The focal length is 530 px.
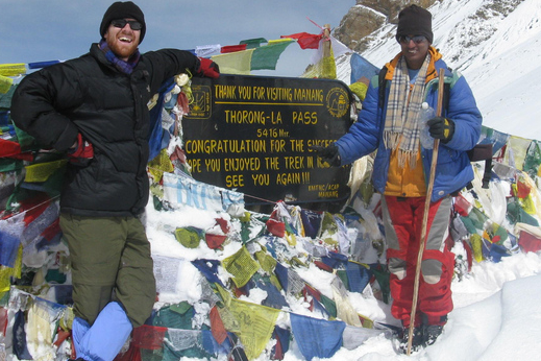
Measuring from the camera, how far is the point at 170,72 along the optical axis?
337 cm

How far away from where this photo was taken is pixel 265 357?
3153 mm

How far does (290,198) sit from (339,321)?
1.14 meters

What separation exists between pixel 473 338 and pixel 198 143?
2.21 metres

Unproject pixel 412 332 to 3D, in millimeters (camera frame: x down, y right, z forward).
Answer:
(854, 799, 3000)

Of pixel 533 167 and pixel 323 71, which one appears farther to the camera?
pixel 533 167

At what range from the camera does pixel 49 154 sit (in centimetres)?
304

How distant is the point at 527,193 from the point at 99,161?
4.00 meters

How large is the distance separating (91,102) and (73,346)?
48.7 inches

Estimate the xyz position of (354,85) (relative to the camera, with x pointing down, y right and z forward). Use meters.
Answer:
(-0.80, 0.71, 4.46)

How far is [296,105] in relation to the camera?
13.4 feet

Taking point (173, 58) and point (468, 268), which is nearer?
point (173, 58)

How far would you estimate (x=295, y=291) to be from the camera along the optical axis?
11.6 ft

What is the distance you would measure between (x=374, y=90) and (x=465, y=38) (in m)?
72.7

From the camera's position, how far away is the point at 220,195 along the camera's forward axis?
12.0 ft

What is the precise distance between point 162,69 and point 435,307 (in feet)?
7.07

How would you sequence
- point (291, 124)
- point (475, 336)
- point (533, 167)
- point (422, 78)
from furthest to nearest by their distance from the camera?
point (533, 167)
point (291, 124)
point (422, 78)
point (475, 336)

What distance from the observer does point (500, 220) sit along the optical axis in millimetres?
4724

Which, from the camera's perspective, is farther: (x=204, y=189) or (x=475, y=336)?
(x=204, y=189)

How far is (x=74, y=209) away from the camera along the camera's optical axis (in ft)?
8.78

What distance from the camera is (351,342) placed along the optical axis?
3.28m

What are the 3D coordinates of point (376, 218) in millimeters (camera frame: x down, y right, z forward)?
(301, 843, 4222)

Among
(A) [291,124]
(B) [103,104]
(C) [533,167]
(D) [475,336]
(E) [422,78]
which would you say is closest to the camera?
(D) [475,336]
